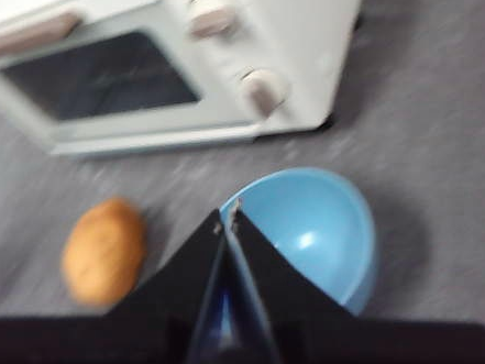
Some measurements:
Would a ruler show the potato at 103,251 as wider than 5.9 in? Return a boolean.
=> false
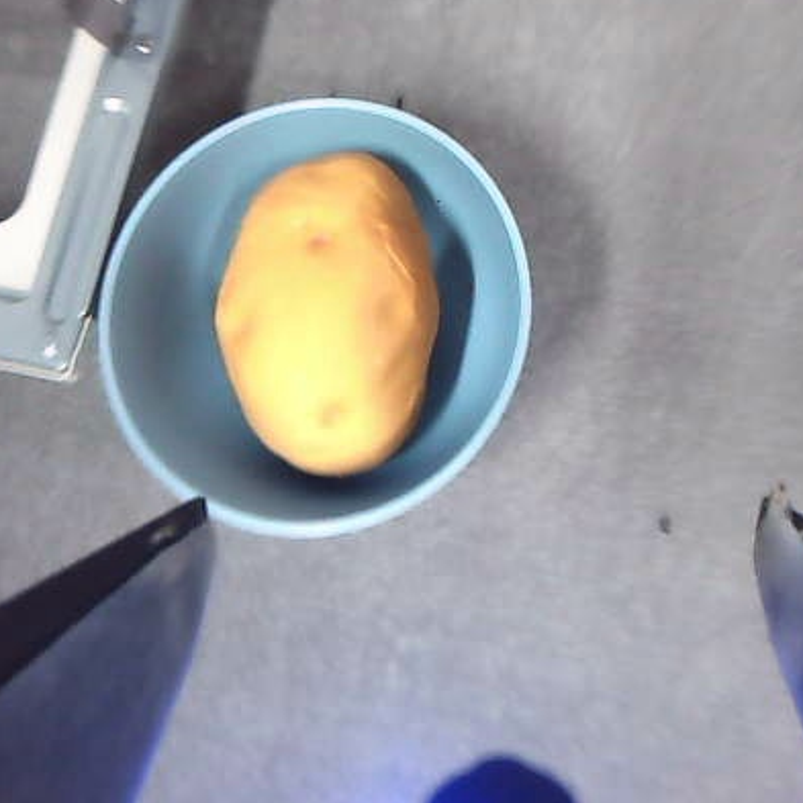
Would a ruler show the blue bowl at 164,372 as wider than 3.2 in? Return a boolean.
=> true
